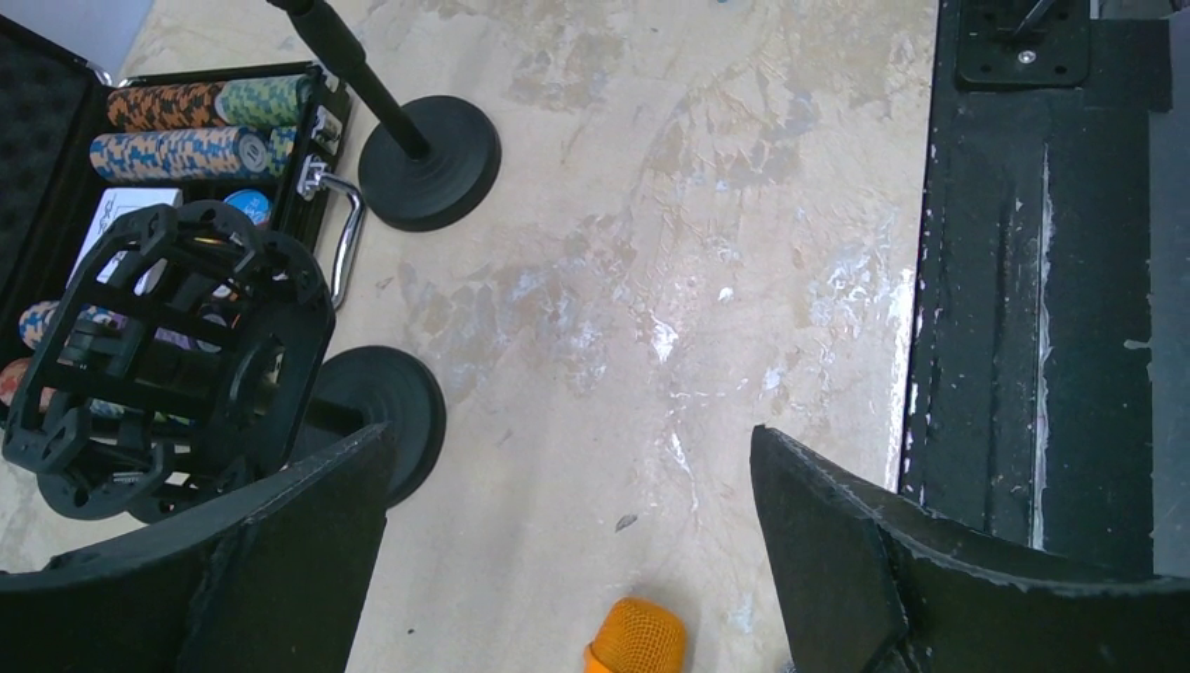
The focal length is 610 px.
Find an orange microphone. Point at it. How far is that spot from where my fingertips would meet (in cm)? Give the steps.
Where the fingertips would meet: pixel (571, 440), depth ≈ 14.8 cm
Orange microphone: pixel (639, 638), depth ≈ 28.6 cm
Ahead = object depth - fingertip depth = 28.6 - 14.8 = 13.8 cm
Right of the fingertips ≈ 2.5 cm
Down from the fingertips ≈ 11.8 cm
Distance = √(ahead² + right² + down²) = √(13.8² + 2.5² + 11.8²) = 18.3 cm
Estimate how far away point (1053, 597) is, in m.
0.051
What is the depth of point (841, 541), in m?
0.094
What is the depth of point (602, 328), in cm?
38.5
